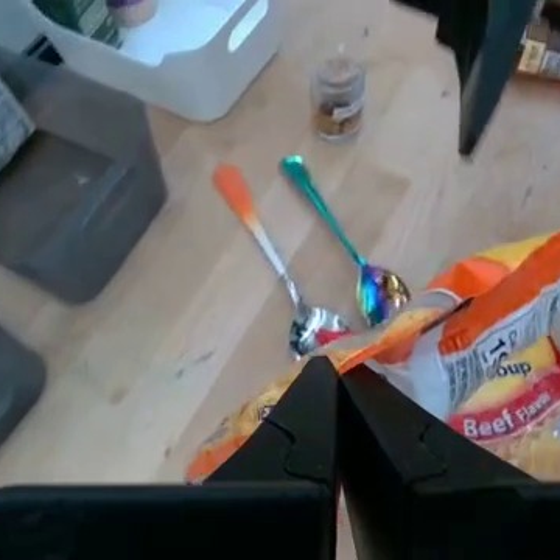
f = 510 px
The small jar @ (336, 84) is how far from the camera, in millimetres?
That's 358 mm.
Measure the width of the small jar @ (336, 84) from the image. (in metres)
It measures about 0.036 m.
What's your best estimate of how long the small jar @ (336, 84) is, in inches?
About 2.5 in.
